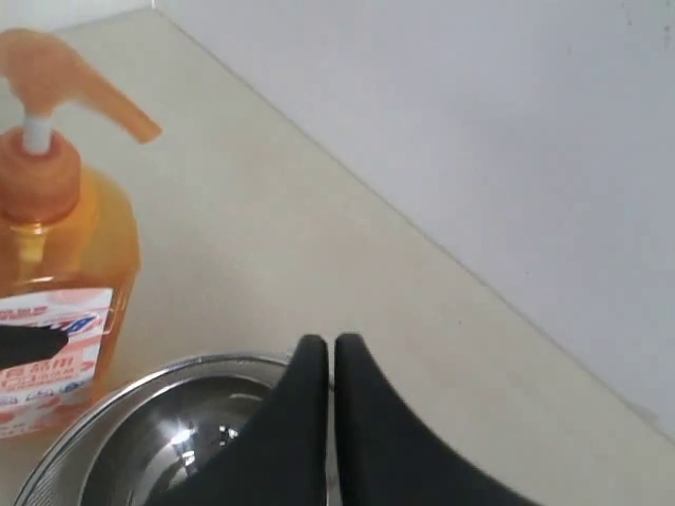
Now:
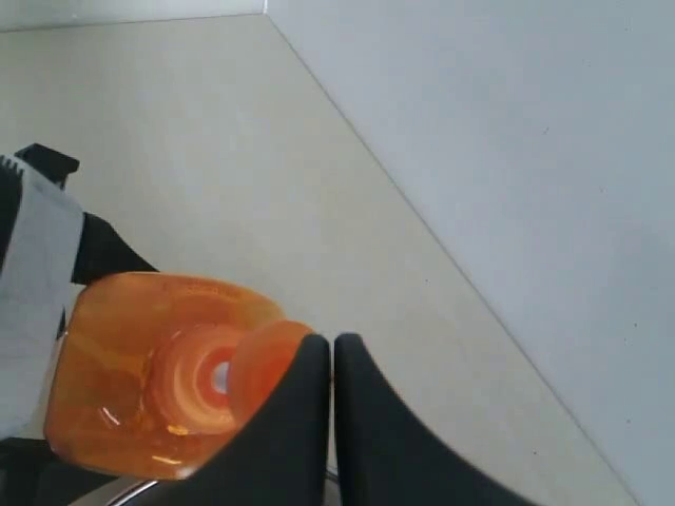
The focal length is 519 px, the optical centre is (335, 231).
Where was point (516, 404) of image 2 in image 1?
[431, 289]
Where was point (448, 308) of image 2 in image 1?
[362, 227]
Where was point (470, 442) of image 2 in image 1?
[396, 326]
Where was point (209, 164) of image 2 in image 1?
[118, 151]
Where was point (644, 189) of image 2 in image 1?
[478, 70]
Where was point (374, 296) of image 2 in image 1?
[294, 231]
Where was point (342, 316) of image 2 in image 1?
[267, 253]
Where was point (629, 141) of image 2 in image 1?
[457, 34]
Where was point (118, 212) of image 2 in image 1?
hidden
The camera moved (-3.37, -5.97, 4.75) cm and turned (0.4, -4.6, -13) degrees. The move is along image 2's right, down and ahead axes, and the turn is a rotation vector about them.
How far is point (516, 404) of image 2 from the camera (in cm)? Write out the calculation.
Match in image 1: (431, 289)
Lens distortion: small
Corrected for the turn = (431, 289) rotated by (-0.4, 4.6, 13) degrees = (458, 319)
Parallax in y = 319 − 404 = -85 px
Pixels from centre = 319 − 231 = 88 px
Depth = (focal length × move down − pixels from centre × move ahead) ÷ parallax = (519 × (-5.97) − 88 × 4.75) ÷ (-85) = (-3098.43 − 418) ÷ (-85) = -3516.43 ÷ (-85) = 41.4 cm
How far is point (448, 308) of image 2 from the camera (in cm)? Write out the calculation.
Match in image 1: (362, 227)
Lens distortion: small
Corrected for the turn = (362, 227) rotated by (-0.4, 4.6, 13) degrees = (403, 242)
Parallax in y = 242 − 308 = -66 px
Pixels from centre = 242 − 231 = 11 px
Depth = (focal length × move down − pixels from centre × move ahead) ÷ parallax = (519 × (-5.97) − 11 × 4.75) ÷ (-66) = (-3098.43 − 52.25) ÷ (-66) = -3150.68 ÷ (-66) = 47.7 cm
